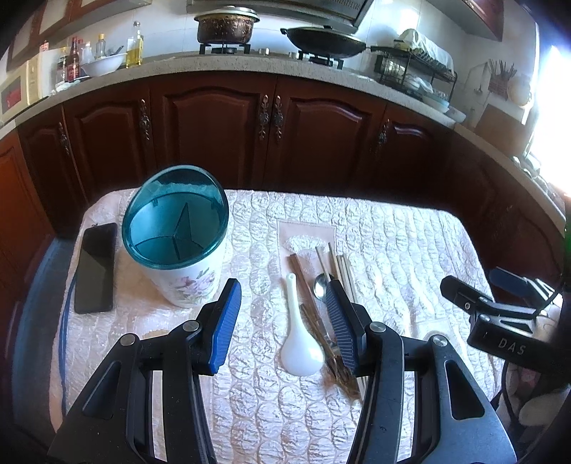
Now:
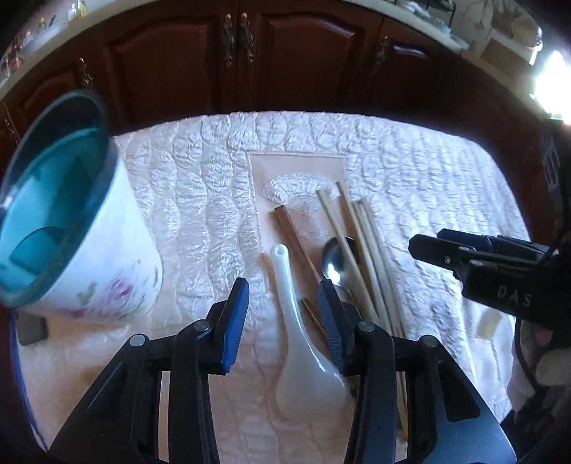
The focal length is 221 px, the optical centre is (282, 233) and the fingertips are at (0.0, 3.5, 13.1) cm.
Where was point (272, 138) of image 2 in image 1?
[293, 213]
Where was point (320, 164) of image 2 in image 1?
[319, 231]
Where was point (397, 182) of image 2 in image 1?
[370, 244]
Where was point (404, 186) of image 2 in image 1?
[374, 247]
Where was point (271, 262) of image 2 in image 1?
[285, 282]
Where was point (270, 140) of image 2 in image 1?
[291, 213]
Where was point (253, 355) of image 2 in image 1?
[271, 330]
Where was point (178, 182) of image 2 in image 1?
[234, 231]
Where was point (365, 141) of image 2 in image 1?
[350, 217]
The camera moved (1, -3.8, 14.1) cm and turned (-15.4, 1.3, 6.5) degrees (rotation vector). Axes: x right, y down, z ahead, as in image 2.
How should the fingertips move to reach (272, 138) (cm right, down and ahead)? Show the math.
Same point in image 1: (293, 213)
Lens distortion: too large to triangulate
Depth by eye ~ 20.5 cm
Right of the camera ~ -1.0 cm
Down from the camera ~ -9.5 cm
Offset = (right, down, depth) - fingertips = (-1.0, -9.5, 20.5) - (0.0, 3.5, 13.1) = (-1.0, -13.0, 7.4) cm
Between the fingers? no
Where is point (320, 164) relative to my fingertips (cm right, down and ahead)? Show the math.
Same point in image 1: (319, 231)
Lens distortion: small
Without the rotation = (319, 231) rotated by (15.4, -1.3, -6.5) degrees = (311, 166)
Disparity in x = 311 - 320 = -9 px, too small to triangulate
Depth by eye ~ 21.5 cm
Right of the camera ~ 3.8 cm
Down from the camera ~ -7.1 cm
Offset = (right, down, depth) - fingertips = (3.8, -7.1, 21.5) - (0.0, 3.5, 13.1) = (3.8, -10.6, 8.4) cm
Between the fingers? no
